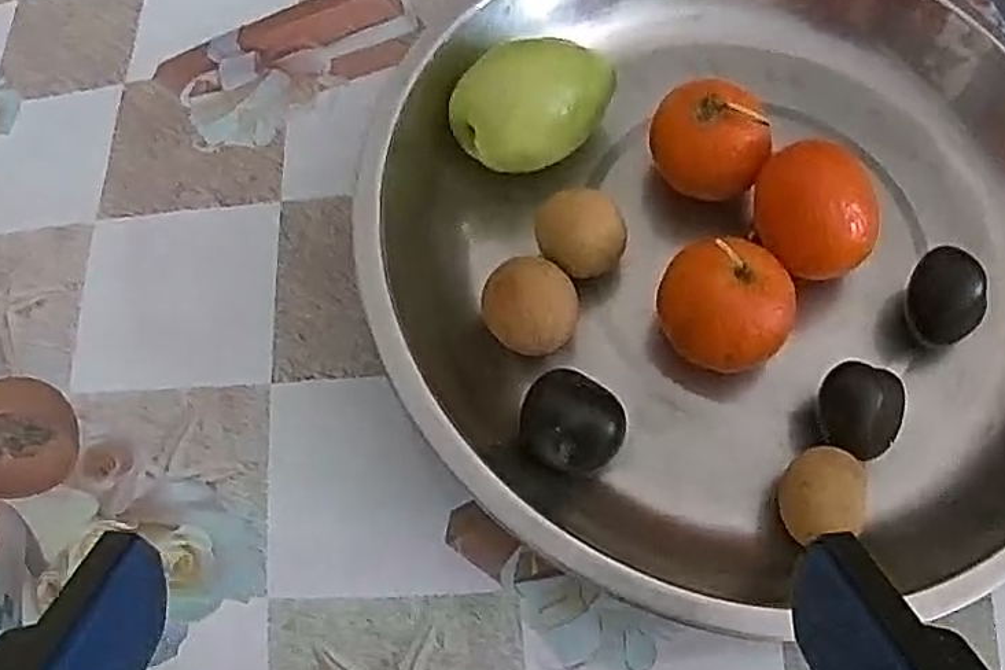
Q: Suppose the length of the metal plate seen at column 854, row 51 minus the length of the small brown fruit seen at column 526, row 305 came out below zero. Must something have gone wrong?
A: Yes.
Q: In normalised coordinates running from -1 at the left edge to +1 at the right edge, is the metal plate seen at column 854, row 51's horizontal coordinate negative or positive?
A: Positive.
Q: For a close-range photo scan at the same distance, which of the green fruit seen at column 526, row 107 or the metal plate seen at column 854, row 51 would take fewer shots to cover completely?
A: The green fruit.
